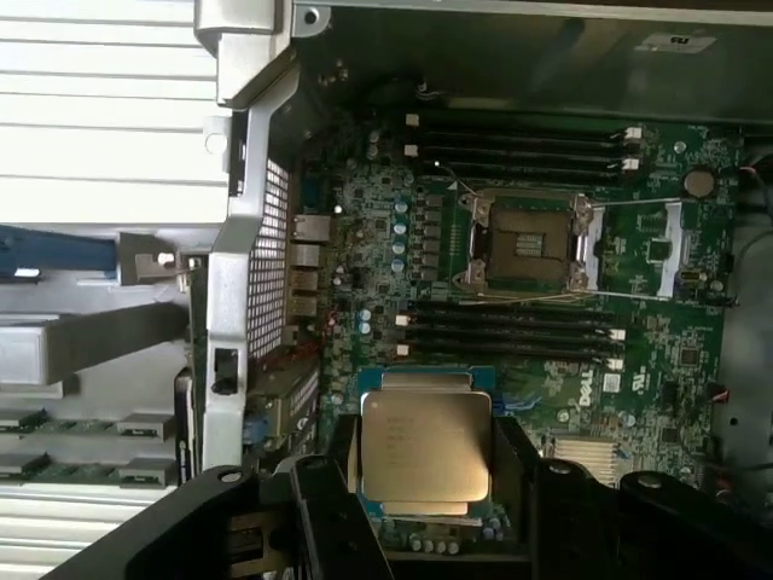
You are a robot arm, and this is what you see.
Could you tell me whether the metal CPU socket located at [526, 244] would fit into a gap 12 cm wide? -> yes
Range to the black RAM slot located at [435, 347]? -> 34.4 cm
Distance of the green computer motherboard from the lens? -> 33.0 cm
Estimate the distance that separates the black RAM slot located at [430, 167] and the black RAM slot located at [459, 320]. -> 11.1 cm
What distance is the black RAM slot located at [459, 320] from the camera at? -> 34.3 cm
